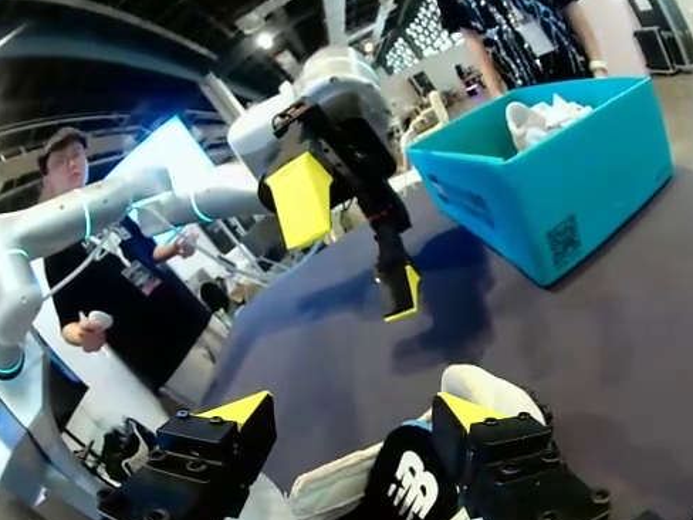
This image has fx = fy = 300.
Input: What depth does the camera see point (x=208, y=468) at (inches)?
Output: I'd estimate 2.2 in.
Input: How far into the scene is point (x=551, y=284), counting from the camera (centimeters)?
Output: It's 25.8 cm away.
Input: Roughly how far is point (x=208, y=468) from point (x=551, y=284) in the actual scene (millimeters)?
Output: 322 mm
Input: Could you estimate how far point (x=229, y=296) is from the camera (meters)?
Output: Close to 4.007 m.
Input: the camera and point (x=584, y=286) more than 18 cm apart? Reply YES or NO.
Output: YES
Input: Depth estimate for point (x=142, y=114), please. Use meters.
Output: 4.613 m from the camera.
